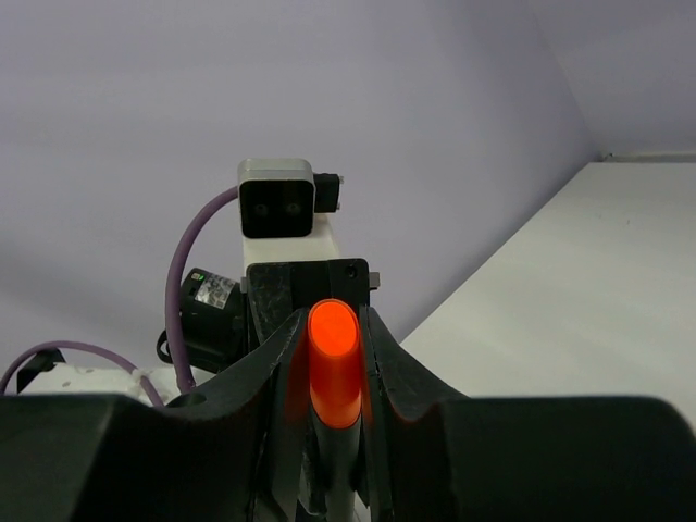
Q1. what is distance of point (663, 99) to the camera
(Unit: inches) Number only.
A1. 24.9

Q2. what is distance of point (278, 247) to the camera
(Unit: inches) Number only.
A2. 9.7

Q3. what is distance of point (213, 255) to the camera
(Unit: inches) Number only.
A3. 25.3

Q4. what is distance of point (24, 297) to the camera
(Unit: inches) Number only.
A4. 22.3

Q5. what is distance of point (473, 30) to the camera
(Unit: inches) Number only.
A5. 27.2

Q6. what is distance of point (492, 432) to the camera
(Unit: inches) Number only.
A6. 1.2

